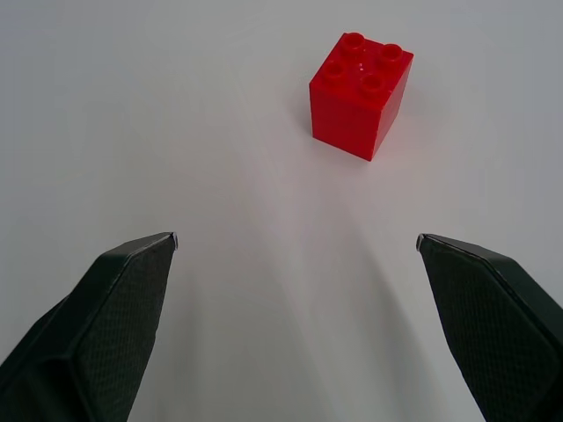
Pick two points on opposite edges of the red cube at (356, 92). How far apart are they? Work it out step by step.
True span ≈ 4.6 cm
Edge pixels: (333, 145), (378, 42)
Apparent span = sqrt((378 - 333)^2 + (145 - 42)^2) = 112 px
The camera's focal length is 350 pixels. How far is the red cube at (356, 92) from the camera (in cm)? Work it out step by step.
Depth = focal length * true span / apparent span = 350 * 4.6 / 112 = 14.4 cm
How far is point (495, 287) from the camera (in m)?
0.066
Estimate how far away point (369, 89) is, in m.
0.129
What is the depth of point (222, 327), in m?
0.130
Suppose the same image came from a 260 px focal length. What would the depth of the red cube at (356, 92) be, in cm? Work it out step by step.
Depth = focal length * true span / apparent span = 260 * 4.6 / 112 = 10.7 cm
